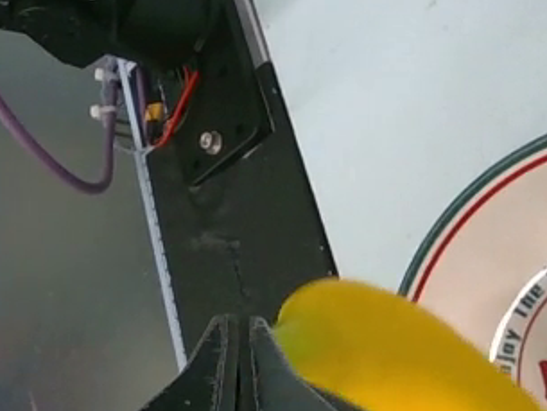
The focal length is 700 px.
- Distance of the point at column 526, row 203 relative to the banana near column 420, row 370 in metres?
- Somewhere around 0.108m.
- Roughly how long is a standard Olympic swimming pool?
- 50 metres
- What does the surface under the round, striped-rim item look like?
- A smooth, pale white tabletop
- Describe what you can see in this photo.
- A yellow object that looks like a banana is close to the camera, right by the dark gripper at the bottom. To the right is part of a round plate with green and red rings and some printed lettering, on a pale surface. On the left are black robot parts with red and purple wires, next to a grey area.
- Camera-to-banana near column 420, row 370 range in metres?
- Approximately 0.188m.
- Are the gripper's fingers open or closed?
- They look closed
